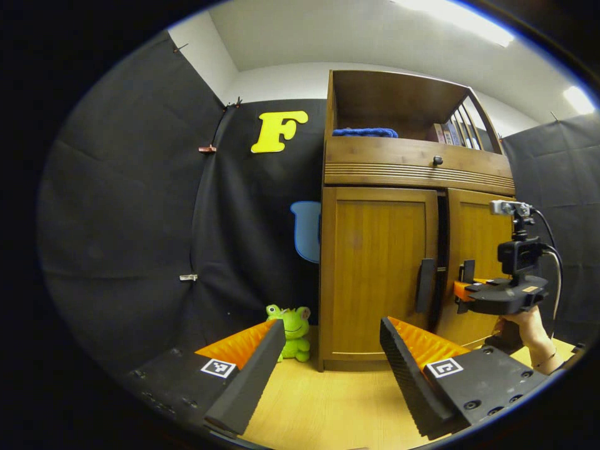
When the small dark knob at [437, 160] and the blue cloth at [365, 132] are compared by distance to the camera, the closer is the small dark knob.
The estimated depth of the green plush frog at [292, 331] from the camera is 53cm.
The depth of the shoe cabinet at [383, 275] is 42cm.
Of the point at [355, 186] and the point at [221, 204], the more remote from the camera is the point at [221, 204].
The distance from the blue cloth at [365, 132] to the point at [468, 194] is 35cm.
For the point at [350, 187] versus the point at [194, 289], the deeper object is the point at [194, 289].
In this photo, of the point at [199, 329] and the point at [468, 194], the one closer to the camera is the point at [468, 194].
